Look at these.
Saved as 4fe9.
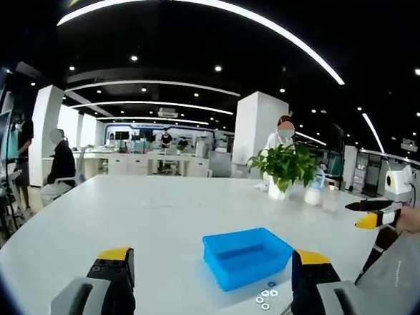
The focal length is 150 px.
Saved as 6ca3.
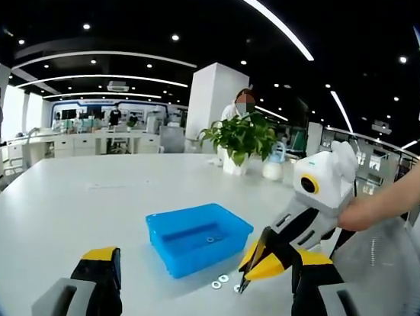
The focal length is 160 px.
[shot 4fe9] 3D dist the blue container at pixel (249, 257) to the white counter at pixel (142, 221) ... 0.3 m.
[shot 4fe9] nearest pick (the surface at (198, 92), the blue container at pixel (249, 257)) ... The blue container at pixel (249, 257).
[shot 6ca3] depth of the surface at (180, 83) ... 4.5 m.
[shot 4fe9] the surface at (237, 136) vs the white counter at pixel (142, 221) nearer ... The white counter at pixel (142, 221).
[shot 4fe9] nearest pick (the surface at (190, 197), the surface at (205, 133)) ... The surface at (190, 197).
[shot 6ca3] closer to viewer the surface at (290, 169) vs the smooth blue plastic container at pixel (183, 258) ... The smooth blue plastic container at pixel (183, 258).
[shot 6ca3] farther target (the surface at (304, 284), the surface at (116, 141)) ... The surface at (116, 141).
